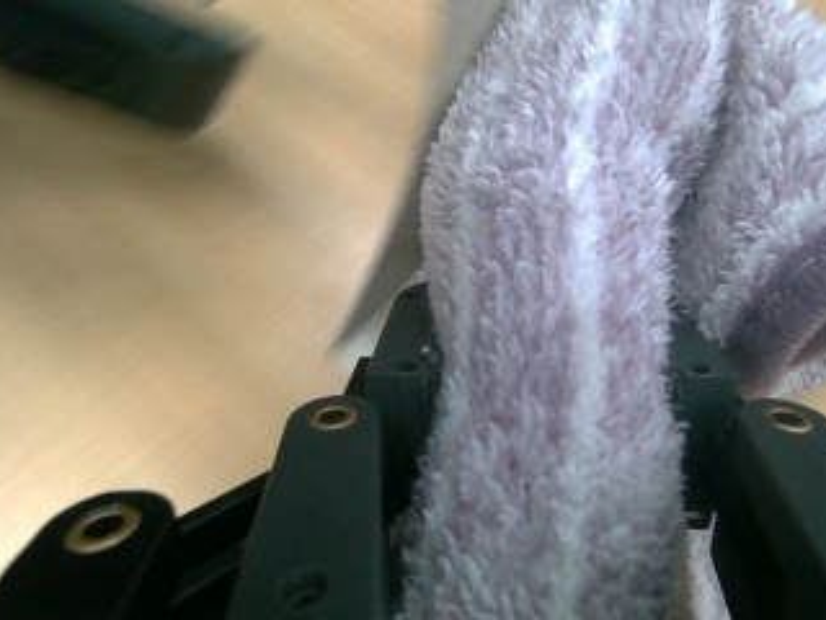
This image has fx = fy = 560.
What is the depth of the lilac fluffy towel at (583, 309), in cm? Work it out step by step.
Actual span ≈ 3.4 cm
Opposite edges: (432, 297), (666, 316)
Span in pixels = √((666 - 432)² + (316 - 297)²) = 235 px
Depth = focal length × actual span / span in pixels = 560 × 3.4 / 235 = 8.1 cm
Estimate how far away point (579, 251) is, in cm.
7.4
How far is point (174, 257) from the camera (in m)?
0.126
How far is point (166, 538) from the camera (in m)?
0.056
